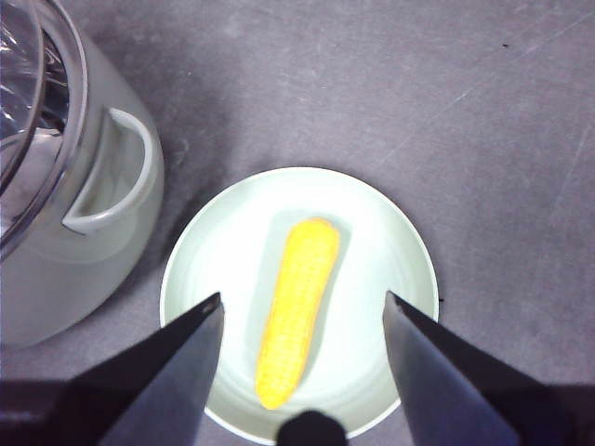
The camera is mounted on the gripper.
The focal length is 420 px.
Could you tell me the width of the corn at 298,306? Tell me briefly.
In reality, the corn at 298,306 is 1.3 inches wide.
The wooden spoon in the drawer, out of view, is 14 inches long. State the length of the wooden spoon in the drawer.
The wooden spoon is 14 inches long.
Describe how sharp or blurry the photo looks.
The image is somewhat soft, with little fine detail visible.
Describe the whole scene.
A pale green plate holding a long, yellow, corn-like object sits on a dark grey surface. A light grey pot with a side handle and a clear lid is partly visible on the left. Dark gripper fingers reach in from the bottom edge.
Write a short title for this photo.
Gripper Above a Plate
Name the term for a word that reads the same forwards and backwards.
A palindrome
